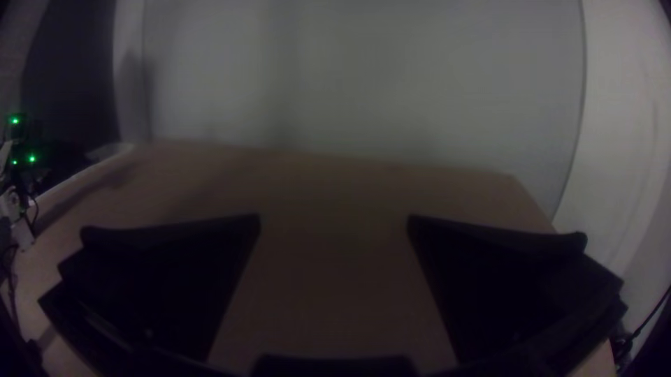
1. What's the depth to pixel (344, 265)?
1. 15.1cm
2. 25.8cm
2
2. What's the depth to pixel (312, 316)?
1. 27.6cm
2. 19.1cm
2
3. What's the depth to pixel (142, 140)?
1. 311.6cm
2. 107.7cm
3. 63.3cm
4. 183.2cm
2
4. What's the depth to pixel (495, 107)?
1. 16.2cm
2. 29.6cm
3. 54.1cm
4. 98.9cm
3
